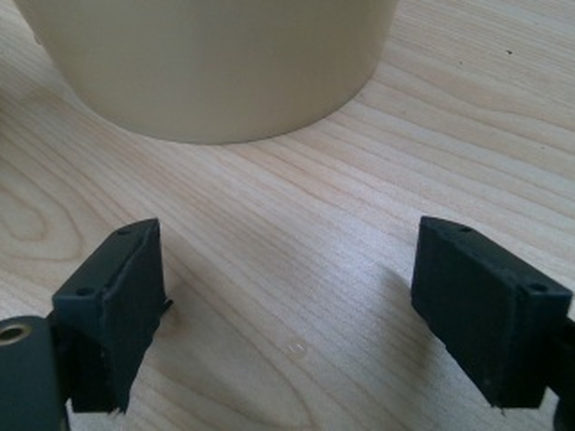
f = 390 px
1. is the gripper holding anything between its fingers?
no, there's nothing between the fingers.
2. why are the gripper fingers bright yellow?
they're actually black
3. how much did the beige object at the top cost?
can't tell from the photo
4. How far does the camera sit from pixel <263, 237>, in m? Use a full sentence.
Pixel <263, 237> sits 0.115 metres from the camera.
